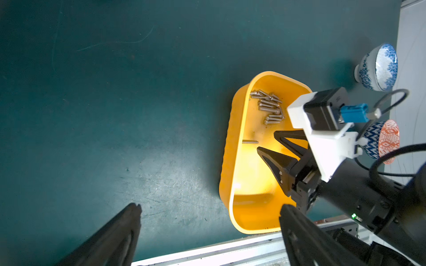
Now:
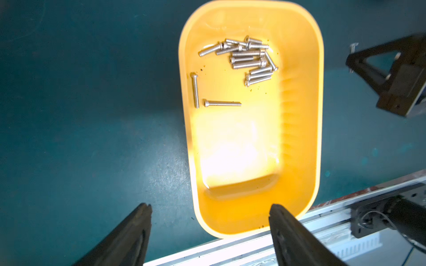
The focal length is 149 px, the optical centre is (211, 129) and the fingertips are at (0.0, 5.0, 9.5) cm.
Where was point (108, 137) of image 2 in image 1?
[162, 134]
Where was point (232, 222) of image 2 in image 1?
[248, 222]
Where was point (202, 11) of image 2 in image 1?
[264, 74]
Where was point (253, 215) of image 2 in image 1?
[258, 219]
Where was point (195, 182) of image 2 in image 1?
[232, 187]
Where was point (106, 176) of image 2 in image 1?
[150, 166]
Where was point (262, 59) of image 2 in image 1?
[277, 109]
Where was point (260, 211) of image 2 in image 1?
[262, 217]
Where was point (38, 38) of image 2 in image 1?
[139, 47]
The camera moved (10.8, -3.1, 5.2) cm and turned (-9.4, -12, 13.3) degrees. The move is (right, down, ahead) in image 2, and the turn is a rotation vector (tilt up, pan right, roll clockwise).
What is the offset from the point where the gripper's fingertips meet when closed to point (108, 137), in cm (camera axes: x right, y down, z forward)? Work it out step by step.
In image 1: (162, 134)
Lens distortion: small
Corrected for the turn = (162, 134) rotated by (9.4, 12, -13.3) degrees = (194, 117)
Disparity in x = 194 - 108 = 86 px
Pixels from centre = 194 - 211 = -17 px
Depth = (focal length × move right - pixels from centre × move ahead) / disparity = (149 × 10.8 - (-17) × 5.2) / 86 = (1609.2 - (-88.4)) / 86 = 1697.6 / 86 = 19.7 cm
Right of the camera = (x - centre x) × depth / focal length = (108 - 211) × 19.7 / 149 = -13.6 cm
Down from the camera = (y - centre y) × depth / focal length = (137 - 129) × 19.7 / 149 = 1.1 cm
Offset = (right, down, depth) - fingertips = (-13.6, 1.1, 19.7) - (0.0, 5.0, 9.5) = (-13.6, -3.9, 10.2) cm
Between the fingers? no
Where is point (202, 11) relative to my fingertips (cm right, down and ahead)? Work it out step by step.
In image 1: (264, 74)
Lens distortion: small
Corrected for the turn = (264, 74) rotated by (9.4, 12, -13.3) degrees = (289, 19)
Disparity in x = 289 - 202 = 87 px
Pixels from centre = 289 - 211 = 78 px
Depth = (focal length × move right - pixels from centre × move ahead) / disparity = (149 × 10.8 - 78 × 5.2) / 87 = (1609.2 - 405.6) / 87 = 1203.6 / 87 = 13.8 cm
Right of the camera ≈ -0.8 cm
Down from the camera ≈ -10.2 cm
Offset = (right, down, depth) - fingertips = (-0.8, -10.2, 13.8) - (0.0, 5.0, 9.5) = (-0.8, -15.2, 4.3) cm
Between the fingers? no
